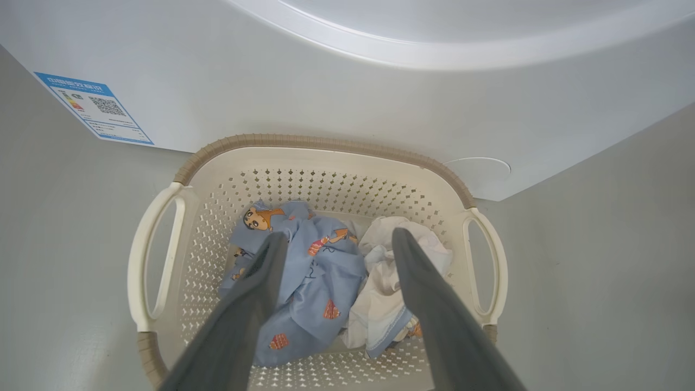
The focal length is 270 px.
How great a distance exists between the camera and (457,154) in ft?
0.966

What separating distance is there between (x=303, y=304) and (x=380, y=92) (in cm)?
18.6

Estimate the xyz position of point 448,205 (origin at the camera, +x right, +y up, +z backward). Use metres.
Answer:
(0.110, -0.018, -0.282)

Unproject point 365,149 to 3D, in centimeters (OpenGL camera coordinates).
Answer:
(1.9, 3.7, -25.1)

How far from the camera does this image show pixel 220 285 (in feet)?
0.921

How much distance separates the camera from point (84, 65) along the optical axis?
7.79 inches

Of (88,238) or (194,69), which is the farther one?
(88,238)

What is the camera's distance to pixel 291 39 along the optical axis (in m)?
0.174

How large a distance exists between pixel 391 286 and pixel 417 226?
0.242 feet

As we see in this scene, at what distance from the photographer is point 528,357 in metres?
0.340

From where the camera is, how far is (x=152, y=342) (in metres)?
0.163

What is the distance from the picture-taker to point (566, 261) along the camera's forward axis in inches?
16.27

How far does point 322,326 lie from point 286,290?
5.2 cm

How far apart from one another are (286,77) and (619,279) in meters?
0.618

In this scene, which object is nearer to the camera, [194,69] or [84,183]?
[194,69]

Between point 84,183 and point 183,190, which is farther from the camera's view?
point 84,183

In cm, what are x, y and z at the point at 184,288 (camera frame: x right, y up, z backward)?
(-13.2, -8.3, -21.5)

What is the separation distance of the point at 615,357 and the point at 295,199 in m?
0.542

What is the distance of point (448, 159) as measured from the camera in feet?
0.998

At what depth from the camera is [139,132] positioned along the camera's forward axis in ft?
0.924

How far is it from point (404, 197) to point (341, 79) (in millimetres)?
164
